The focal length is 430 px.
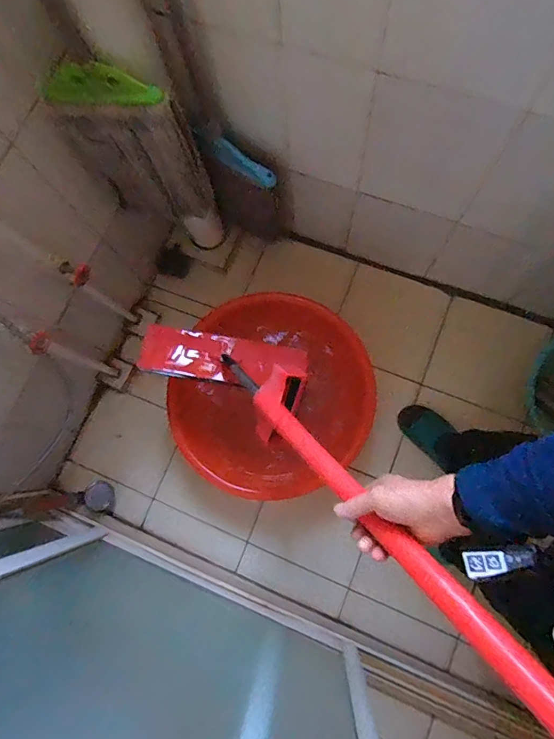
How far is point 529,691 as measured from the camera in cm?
34.4

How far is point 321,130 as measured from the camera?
0.88 meters

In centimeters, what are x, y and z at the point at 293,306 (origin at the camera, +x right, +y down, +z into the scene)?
(4.2, -16.1, 109.2)

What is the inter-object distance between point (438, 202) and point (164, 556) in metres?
1.07

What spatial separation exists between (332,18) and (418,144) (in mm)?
278

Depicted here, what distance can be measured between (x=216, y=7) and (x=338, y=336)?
2.275 feet

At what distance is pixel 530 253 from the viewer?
1.01 m

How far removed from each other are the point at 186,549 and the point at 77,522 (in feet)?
0.97

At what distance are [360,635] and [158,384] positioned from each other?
2.769 feet

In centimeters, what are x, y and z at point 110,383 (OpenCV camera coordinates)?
(-46.7, 3.8, 119.5)

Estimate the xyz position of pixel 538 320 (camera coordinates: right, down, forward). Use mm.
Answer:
(736, -137, 1204)

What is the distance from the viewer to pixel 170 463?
1.19 m

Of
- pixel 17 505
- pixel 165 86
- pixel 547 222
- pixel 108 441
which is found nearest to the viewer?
pixel 165 86

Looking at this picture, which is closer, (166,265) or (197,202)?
(197,202)

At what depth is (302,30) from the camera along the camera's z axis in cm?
69.0

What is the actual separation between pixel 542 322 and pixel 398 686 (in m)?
1.01

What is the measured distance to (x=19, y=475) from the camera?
1.03 meters

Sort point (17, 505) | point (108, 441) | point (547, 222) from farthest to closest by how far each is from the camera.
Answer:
point (108, 441) → point (17, 505) → point (547, 222)

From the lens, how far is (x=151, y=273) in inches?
49.81

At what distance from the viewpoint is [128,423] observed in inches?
47.13

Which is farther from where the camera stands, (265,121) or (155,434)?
(155,434)

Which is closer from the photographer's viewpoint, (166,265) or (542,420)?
(542,420)

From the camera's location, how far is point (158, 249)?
124.7 cm
